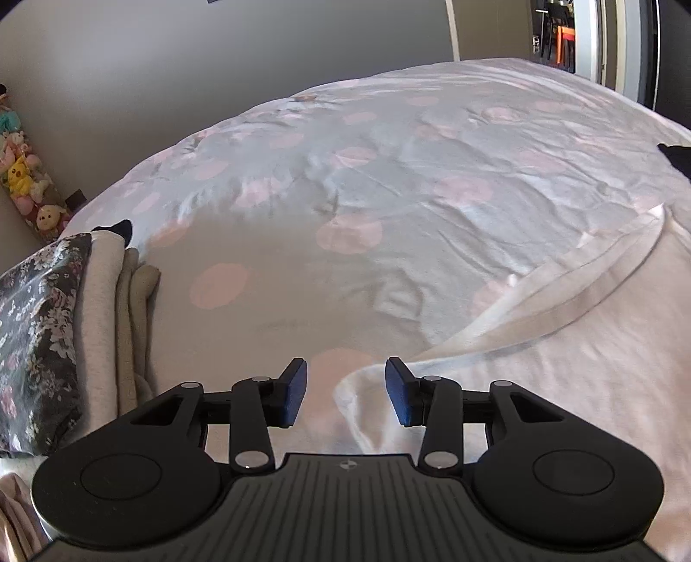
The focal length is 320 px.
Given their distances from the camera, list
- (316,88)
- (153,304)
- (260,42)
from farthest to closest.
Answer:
1. (260,42)
2. (316,88)
3. (153,304)

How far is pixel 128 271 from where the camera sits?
32.4 centimetres

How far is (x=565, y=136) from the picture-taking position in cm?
40.7

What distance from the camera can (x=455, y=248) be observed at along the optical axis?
0.296 m

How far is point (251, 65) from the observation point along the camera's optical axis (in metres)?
1.259

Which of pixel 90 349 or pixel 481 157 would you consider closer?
pixel 90 349

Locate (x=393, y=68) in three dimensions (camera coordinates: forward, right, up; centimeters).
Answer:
(144.1, 25.3, 119.6)

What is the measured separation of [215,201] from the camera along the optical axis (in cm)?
45.7

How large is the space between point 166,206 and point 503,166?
550mm

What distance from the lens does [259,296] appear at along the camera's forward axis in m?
0.304

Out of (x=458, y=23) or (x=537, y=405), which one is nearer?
(x=537, y=405)

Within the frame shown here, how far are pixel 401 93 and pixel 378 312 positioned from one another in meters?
0.625

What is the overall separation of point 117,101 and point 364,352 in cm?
175.6

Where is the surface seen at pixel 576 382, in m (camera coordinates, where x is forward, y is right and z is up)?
(0.180, 0.165, -0.068)

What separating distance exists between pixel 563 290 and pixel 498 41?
198.7 centimetres

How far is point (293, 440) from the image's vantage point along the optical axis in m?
0.208

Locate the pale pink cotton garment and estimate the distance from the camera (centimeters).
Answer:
[562, 389], 18.1 centimeters

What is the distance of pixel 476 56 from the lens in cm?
138.1
